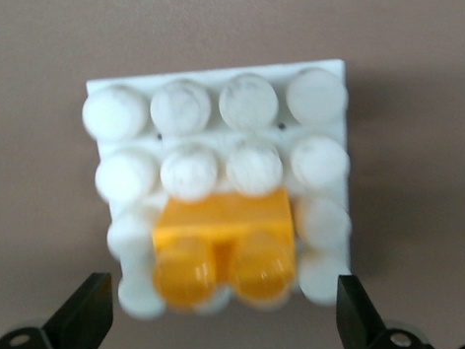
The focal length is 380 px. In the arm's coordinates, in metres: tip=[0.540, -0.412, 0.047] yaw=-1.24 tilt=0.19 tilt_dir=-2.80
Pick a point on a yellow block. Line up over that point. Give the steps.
Yellow block: at (220, 238)
Spot straight below the gripper: (227, 274)
Offset right in the image: about -0.001 m
Offset up in the image: about 0.017 m
Image right, in the arm's axes = (cos(yaw), sin(yaw)) = (cos(-1.24), sin(-1.24)) = (0.325, -0.946)
Image up, in the arm's axes = (-sin(yaw), cos(yaw)) = (0.946, 0.325)
Move = offset right * image right + offset up * image up = -0.001 * (0.325, -0.946) + 0.017 * (0.946, 0.325) = (0.016, 0.006) m
Goal = tip + move = (0.540, -0.412) + (0.016, 0.006) = (0.556, -0.406) m
Distance to move = sqrt(0.016^2 + 0.006^2) = 0.017 m
Lined up before the move (within 0.02 m)? 0.017 < 0.02, so yes
